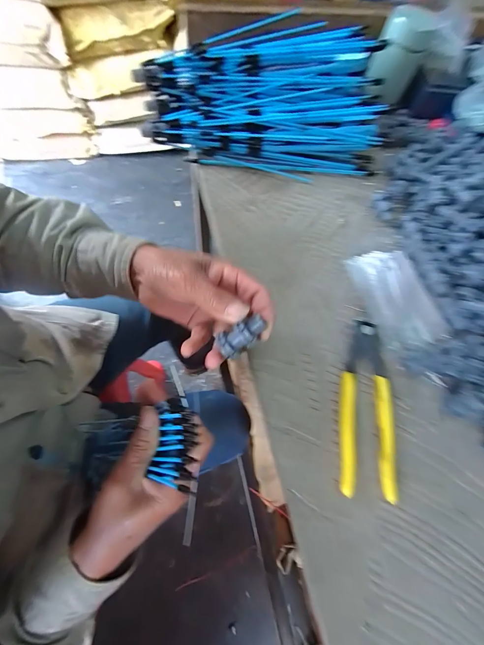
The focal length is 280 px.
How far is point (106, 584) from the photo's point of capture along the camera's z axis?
20.9 cm

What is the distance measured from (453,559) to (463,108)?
0.55 metres

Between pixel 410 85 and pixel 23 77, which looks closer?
pixel 410 85

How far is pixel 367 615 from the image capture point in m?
0.22

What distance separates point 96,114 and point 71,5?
12.66 inches

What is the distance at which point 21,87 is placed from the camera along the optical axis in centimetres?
104.0

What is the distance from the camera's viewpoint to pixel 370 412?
277 millimetres

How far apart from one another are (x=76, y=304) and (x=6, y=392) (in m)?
0.29

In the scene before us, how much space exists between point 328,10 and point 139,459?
58.5cm

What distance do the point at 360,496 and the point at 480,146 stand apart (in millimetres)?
476

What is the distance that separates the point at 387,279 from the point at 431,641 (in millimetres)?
321

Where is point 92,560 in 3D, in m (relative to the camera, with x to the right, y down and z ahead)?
(-0.109, 0.173, 0.203)

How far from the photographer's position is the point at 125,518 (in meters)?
0.20

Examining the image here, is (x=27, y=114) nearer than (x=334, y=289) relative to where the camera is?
No

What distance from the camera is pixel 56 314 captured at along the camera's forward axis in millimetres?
443

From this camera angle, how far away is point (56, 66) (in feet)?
3.28

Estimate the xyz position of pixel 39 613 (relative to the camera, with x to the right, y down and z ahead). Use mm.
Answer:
(-147, 212, 204)

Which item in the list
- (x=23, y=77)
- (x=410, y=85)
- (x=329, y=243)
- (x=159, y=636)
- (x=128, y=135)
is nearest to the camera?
(x=329, y=243)

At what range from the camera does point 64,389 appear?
1.110 feet

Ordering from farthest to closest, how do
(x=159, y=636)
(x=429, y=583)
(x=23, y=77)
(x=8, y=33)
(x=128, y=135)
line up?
(x=128, y=135) → (x=23, y=77) → (x=8, y=33) → (x=159, y=636) → (x=429, y=583)

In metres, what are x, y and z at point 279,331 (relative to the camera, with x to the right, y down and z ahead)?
(0.040, 0.009, 0.297)

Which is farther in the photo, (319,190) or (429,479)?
(319,190)

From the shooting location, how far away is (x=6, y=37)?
914 millimetres
